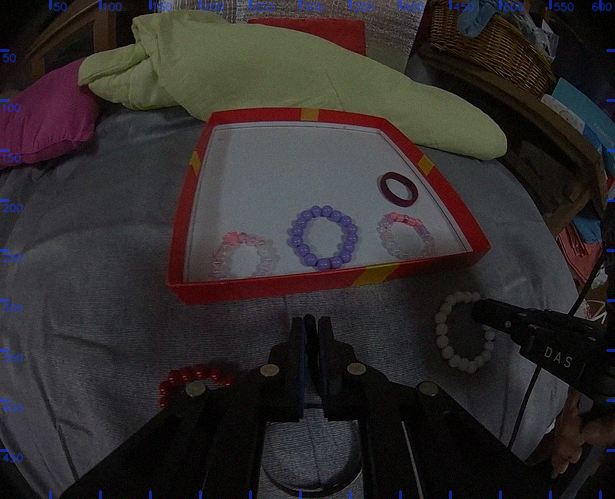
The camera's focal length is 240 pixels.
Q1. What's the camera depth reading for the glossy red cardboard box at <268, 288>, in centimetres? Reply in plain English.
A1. In camera coordinates, the glossy red cardboard box at <268, 288> has a depth of 14.6 cm.

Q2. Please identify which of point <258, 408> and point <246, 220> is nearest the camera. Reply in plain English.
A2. Of the two, point <258, 408> and point <246, 220>, the one nearest the camera is point <258, 408>.

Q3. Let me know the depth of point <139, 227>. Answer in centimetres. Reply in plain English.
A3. The range from the camera to point <139, 227> is 17.2 cm.

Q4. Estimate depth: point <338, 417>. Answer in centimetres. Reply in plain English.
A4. From the lens, point <338, 417> is about 6.8 cm away.

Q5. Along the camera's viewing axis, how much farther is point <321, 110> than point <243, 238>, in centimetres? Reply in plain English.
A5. Compared with point <243, 238>, point <321, 110> is farther from the lens by 11.5 cm.

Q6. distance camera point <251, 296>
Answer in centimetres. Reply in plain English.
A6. Looking through the camera, point <251, 296> is about 15.2 cm away.

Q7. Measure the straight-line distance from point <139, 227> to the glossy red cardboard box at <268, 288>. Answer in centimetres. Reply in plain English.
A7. The straight-line distance between point <139, 227> and the glossy red cardboard box at <268, 288> is 13.9 cm.

